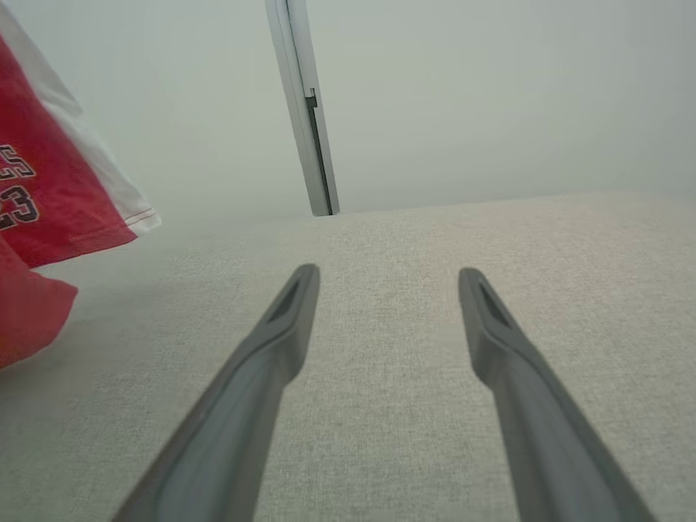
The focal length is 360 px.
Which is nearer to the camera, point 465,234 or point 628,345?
point 628,345

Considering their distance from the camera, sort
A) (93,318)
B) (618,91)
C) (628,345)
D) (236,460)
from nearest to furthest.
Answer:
(236,460), (628,345), (93,318), (618,91)

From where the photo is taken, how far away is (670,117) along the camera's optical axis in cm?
58.4

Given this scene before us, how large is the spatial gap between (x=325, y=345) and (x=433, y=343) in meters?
0.077

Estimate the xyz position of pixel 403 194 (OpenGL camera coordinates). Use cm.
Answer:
(11.9, 14.3, -74.9)

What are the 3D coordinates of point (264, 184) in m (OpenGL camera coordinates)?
(-0.173, 0.162, -0.773)

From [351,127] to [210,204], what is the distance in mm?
353

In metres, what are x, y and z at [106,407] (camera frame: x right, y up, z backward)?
(-0.160, -0.097, -0.251)

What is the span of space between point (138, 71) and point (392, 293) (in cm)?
69.3

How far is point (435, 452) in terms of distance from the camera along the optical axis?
0.604 ft

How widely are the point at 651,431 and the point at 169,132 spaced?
84.5 cm

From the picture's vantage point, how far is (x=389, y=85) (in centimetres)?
64.4

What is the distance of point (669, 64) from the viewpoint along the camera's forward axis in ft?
1.784

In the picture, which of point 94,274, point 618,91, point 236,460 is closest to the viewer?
point 236,460

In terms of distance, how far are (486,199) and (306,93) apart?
42.0 cm

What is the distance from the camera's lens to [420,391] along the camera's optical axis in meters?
0.214

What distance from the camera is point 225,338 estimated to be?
28.7 cm

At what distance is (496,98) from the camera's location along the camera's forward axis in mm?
625

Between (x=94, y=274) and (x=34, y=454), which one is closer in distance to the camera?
(x=34, y=454)

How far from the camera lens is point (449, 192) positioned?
73.0 centimetres

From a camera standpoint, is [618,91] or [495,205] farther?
[618,91]

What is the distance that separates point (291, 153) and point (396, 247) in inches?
17.74

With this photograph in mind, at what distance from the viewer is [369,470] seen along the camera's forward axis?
0.185 meters
